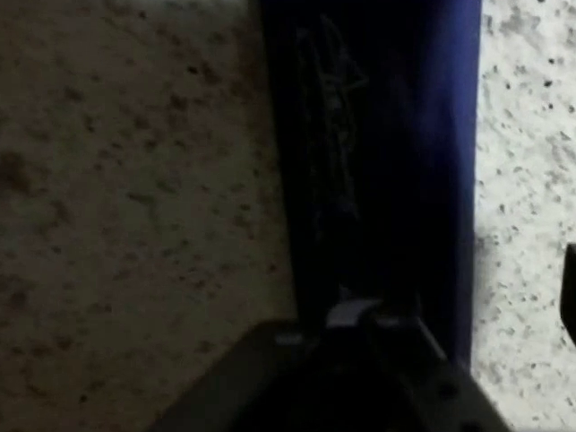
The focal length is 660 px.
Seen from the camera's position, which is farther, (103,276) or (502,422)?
(103,276)

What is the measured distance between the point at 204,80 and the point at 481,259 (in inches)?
4.65

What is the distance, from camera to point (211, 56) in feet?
0.644

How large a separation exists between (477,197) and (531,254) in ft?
0.117

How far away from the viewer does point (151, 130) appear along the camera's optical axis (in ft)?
0.674

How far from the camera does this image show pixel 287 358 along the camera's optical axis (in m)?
0.113

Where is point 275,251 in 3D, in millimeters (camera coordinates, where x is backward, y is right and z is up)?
(-230, -4, -12)

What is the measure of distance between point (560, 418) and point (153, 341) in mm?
181

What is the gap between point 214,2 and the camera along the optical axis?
18.9 cm

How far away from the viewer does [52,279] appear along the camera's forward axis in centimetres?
22.6

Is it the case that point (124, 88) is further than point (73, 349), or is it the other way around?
point (73, 349)

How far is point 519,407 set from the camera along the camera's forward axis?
0.278 metres

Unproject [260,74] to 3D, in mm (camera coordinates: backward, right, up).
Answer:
(-200, -8, 43)

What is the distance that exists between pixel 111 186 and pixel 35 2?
5.7 centimetres

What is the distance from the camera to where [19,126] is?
0.201 metres

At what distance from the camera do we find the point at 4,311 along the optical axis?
229 millimetres

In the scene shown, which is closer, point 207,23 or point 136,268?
point 207,23

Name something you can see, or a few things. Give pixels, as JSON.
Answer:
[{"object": "blue glasses case", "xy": [371, 130]}]
